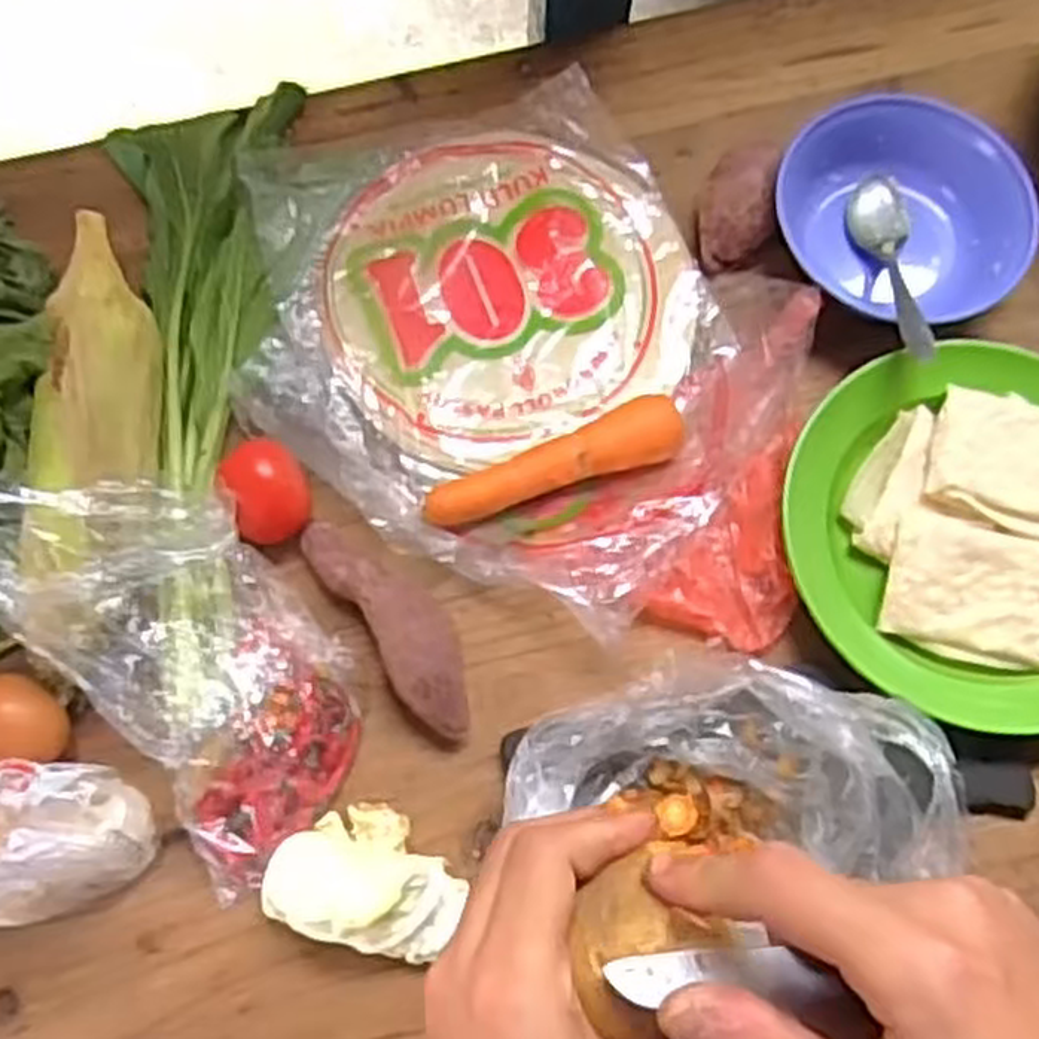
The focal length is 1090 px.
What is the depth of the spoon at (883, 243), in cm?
63.5
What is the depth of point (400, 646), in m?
0.549
